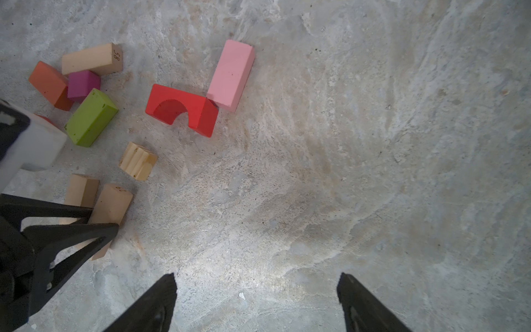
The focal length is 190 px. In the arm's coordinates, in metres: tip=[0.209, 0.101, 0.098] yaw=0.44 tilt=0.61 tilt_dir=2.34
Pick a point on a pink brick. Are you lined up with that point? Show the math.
Pink brick: at (231, 74)
Spot straight below the gripper: (274, 243)
Gap right in the picture ≈ -0.038 m
Gap up in the picture ≈ 0.156 m
Picture right, in the arm's axes = (cos(yaw), sin(yaw)) = (cos(0.44), sin(0.44)) = (0.905, 0.426)
Picture up, in the arm's axes = (-sin(yaw), cos(yaw)) = (-0.426, 0.905)
Move = gap right · picture right + gap up · picture up = -0.038 · (0.905, 0.426) + 0.156 · (-0.426, 0.905) = (-0.101, 0.125) m
Goal = tip + move = (0.209, 0.101) + (-0.101, 0.125) = (0.108, 0.226) m
Distance to move = √((-0.101)² + 0.125²) = 0.161 m
Lined up (within 0.02 m)? 0.161 ≥ 0.02, so no
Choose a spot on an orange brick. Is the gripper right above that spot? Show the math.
Orange brick: at (50, 85)
Spot straight below the gripper: (274, 243)
Gap right in the picture ≈ -0.275 m
Gap up in the picture ≈ 0.175 m
Picture right, in the arm's axes = (cos(yaw), sin(yaw)) = (cos(0.44), sin(0.44)) = (0.905, 0.426)
Picture up, in the arm's axes = (-sin(yaw), cos(yaw)) = (-0.426, 0.905)
Move = gap right · picture right + gap up · picture up = -0.275 · (0.905, 0.426) + 0.175 · (-0.426, 0.905) = (-0.323, 0.041) m
Goal = tip + move = (0.209, 0.101) + (-0.323, 0.041) = (-0.114, 0.142) m
Distance to move = √((-0.323)² + 0.041²) = 0.326 m
Lined up (within 0.02 m)? 0.326 ≥ 0.02, so no
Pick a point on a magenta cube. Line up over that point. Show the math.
Magenta cube: at (83, 85)
Spot straight below the gripper: (274, 243)
Gap right in the picture ≈ -0.224 m
Gap up in the picture ≈ 0.168 m
Picture right, in the arm's axes = (cos(yaw), sin(yaw)) = (cos(0.44), sin(0.44)) = (0.905, 0.426)
Picture up, in the arm's axes = (-sin(yaw), cos(yaw)) = (-0.426, 0.905)
Move = gap right · picture right + gap up · picture up = -0.224 · (0.905, 0.426) + 0.168 · (-0.426, 0.905) = (-0.274, 0.057) m
Goal = tip + move = (0.209, 0.101) + (-0.274, 0.057) = (-0.065, 0.158) m
Distance to move = √((-0.274)² + 0.057²) = 0.280 m
Already lined up (within 0.02 m)? 0.280 ≥ 0.02, so no
